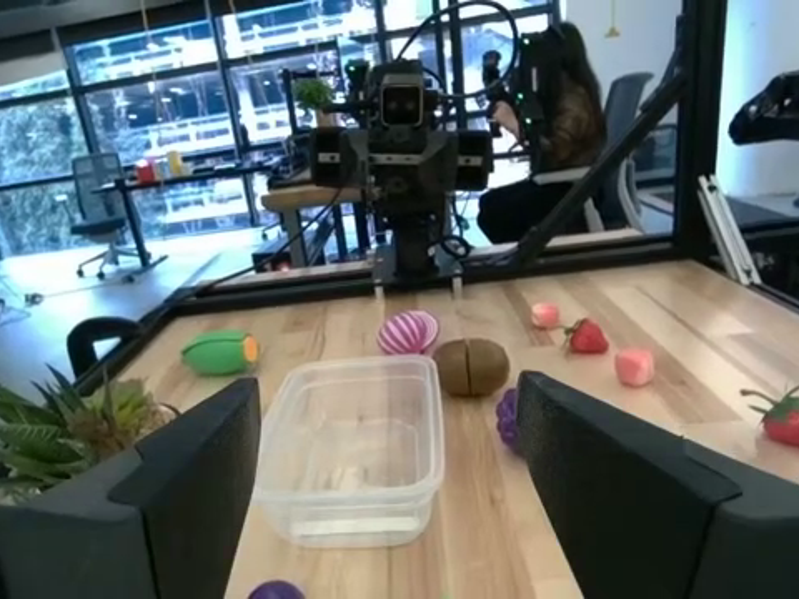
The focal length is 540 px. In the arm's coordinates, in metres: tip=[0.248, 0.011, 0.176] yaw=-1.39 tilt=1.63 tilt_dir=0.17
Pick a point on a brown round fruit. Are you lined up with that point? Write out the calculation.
Brown round fruit: pixel (471, 360)
Where the gripper would land if lowered straight down: below the picture
Offset right in the picture ≈ 0.088 m
Offset up in the picture ≈ 0.324 m
Picture right, in the arm's axes = (cos(yaw), sin(yaw)) = (cos(-1.39), sin(-1.39)) = (0.180, -0.984)
Picture up, in the arm's axes = (-sin(yaw), cos(yaw)) = (0.984, 0.180)
Move = offset right * picture right + offset up * picture up = 0.088 * (0.180, -0.984) + 0.324 * (0.984, 0.180) = (0.335, -0.028) m
Target = tip + move = (0.248, 0.011) + (0.335, -0.028) = (0.583, -0.017) m
Distance to move = sqrt(0.335^2 + (-0.028)^2) = 0.336 m
Lined up (within 0.02 m)? 0.336 >= 0.02, so no
